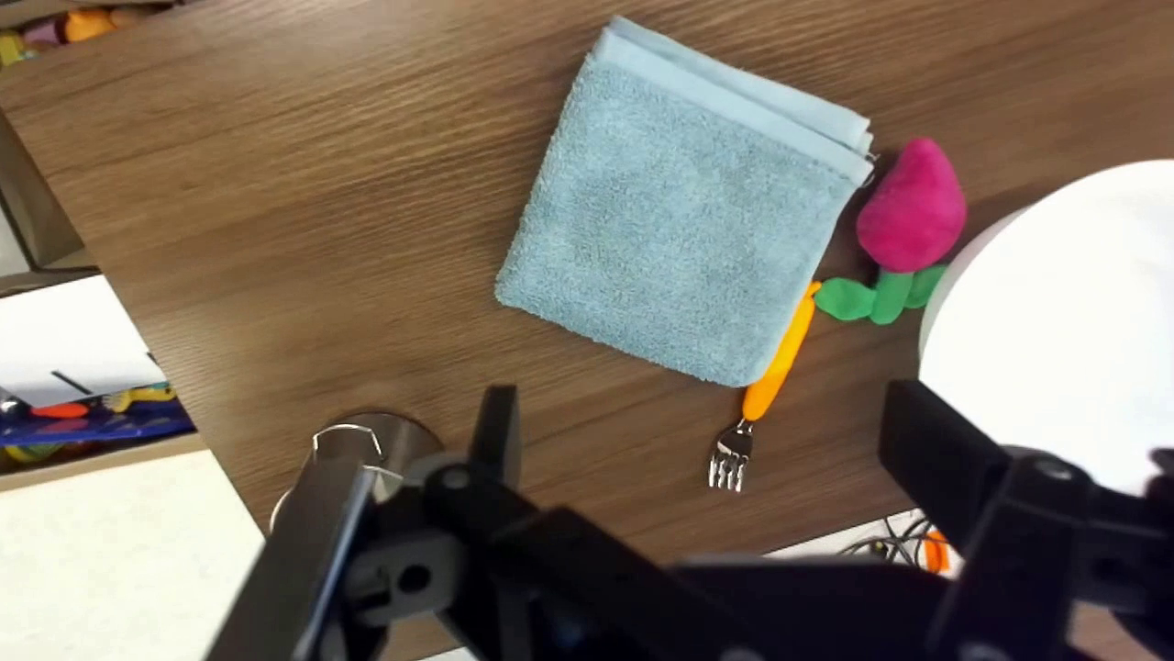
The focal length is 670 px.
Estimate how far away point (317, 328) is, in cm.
39.9
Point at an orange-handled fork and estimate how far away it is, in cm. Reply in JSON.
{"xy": [769, 385], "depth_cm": 43.1}
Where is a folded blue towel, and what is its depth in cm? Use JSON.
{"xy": [683, 215], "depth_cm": 37.3}
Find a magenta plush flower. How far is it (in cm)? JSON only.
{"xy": [909, 229], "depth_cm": 35.3}
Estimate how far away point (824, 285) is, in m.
0.413
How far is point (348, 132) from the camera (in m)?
0.358
